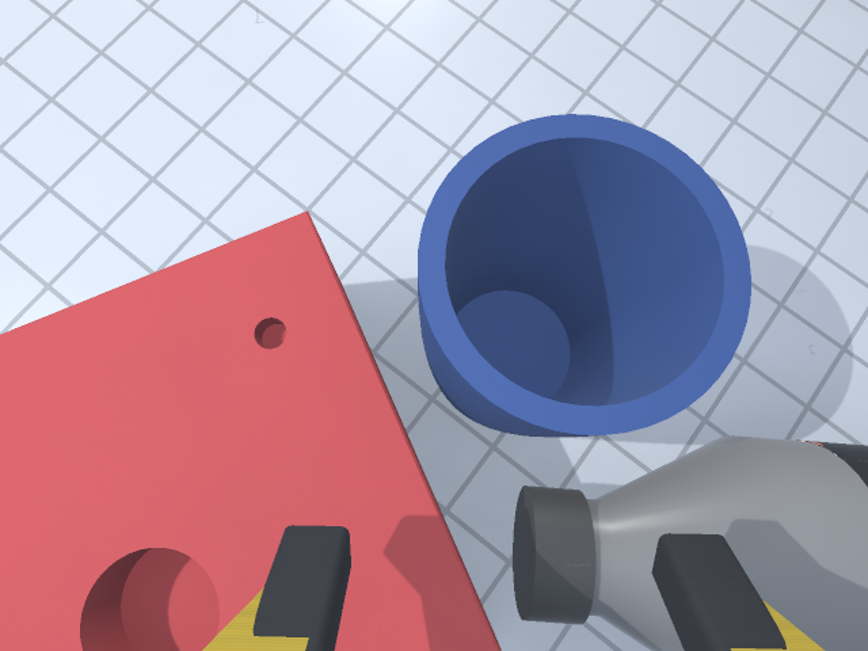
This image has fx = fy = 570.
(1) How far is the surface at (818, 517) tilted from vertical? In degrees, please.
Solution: ~63 degrees
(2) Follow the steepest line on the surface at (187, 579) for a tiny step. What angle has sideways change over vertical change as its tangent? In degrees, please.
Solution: ~90 degrees
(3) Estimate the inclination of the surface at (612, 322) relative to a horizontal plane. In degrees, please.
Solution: ~87 degrees
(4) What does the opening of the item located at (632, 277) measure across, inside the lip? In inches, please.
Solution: ~1.8in
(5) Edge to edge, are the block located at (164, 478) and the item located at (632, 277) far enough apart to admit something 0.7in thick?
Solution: no
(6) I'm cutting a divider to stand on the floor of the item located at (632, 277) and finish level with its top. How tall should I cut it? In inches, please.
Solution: ~3.3in
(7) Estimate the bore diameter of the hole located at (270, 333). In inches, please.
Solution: ~0.3in
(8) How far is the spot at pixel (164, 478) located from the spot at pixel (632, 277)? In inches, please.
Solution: ~4.2in
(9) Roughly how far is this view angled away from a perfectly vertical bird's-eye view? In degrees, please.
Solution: ~12 degrees
